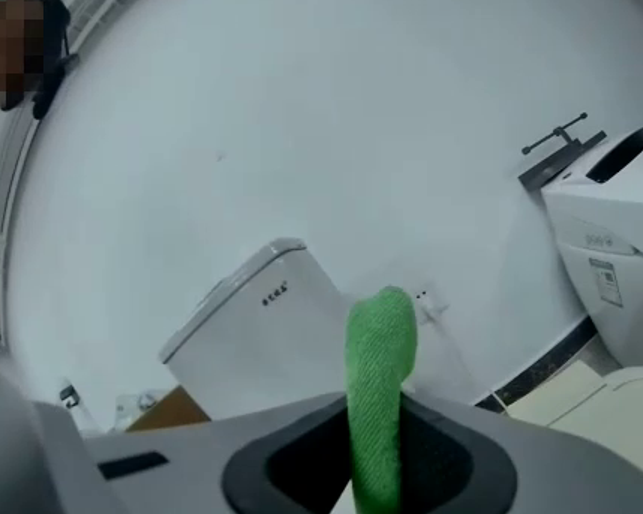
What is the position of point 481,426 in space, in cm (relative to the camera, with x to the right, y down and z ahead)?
(5.1, 5.7, 5.0)

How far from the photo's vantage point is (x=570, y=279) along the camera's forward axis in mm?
380

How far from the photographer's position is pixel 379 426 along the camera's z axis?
0.07 meters

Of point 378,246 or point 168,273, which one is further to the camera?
point 168,273

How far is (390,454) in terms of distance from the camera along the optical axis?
0.07 metres

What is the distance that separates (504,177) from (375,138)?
1.081 feet

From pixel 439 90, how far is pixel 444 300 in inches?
20.97

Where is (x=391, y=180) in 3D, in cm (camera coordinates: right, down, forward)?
(15.5, -17.9, 49.3)

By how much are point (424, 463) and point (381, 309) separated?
0.07m

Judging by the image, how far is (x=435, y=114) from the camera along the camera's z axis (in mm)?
463

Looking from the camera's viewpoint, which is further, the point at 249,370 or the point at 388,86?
the point at 388,86

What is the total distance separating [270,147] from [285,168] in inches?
2.89

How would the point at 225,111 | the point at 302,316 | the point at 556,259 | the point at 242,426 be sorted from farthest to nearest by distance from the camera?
1. the point at 225,111
2. the point at 556,259
3. the point at 302,316
4. the point at 242,426

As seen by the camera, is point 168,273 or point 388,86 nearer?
point 388,86

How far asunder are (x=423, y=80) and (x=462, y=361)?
0.74 meters

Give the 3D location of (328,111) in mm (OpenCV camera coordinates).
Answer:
(5, -358, 524)

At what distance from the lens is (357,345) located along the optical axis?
0.296 ft

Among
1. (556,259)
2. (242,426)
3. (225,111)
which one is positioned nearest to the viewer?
(242,426)

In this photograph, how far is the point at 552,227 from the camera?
0.40 meters

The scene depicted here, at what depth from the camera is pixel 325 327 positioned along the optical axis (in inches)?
12.55

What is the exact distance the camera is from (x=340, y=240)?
0.52 metres

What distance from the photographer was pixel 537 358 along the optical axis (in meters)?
0.41

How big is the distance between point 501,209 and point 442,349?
0.38 m
